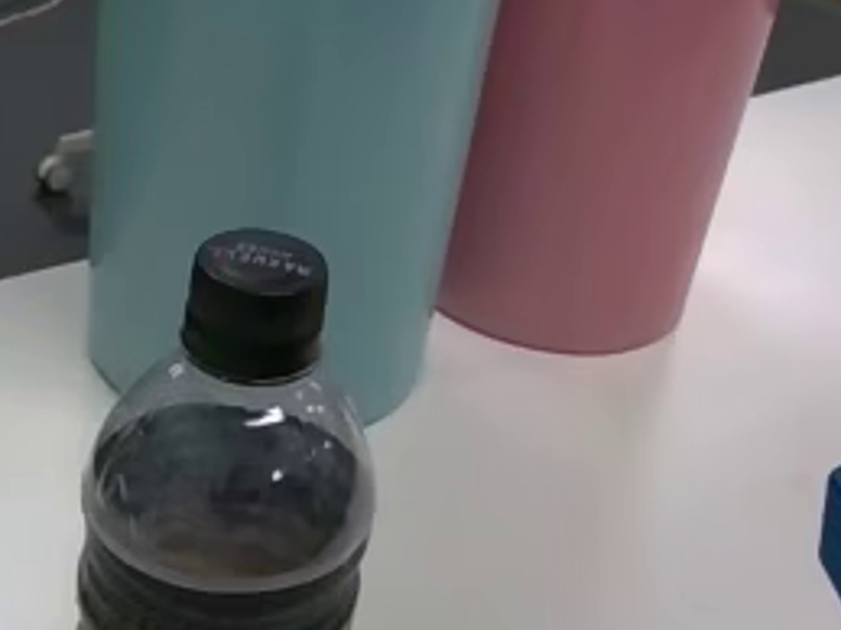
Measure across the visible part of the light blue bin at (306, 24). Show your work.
Actual size ≈ 14.2 cm
Edge pixels: (98, 80), (469, 128)
Size in the image = √((469 − 98)² + (128 − 80)²) = 374 px
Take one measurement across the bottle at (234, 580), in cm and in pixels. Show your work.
Actual size ≈ 6.4 cm
Edge pixels: (82, 570), (354, 589)
Size in the image = √((354 − 82)² + (589 − 570)²) = 273 px
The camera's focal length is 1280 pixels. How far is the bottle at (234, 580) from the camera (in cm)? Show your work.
Distance = focal length × actual size ÷ size in the image = 1280 × 6.4 ÷ 273 = 30.0 cm
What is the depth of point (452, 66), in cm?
46.2
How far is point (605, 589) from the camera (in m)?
0.458
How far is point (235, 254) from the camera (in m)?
0.280
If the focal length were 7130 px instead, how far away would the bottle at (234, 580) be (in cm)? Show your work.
Distance = focal length × actual size ÷ size in the image = 7130 × 6.4 ÷ 273 = 167.2 cm
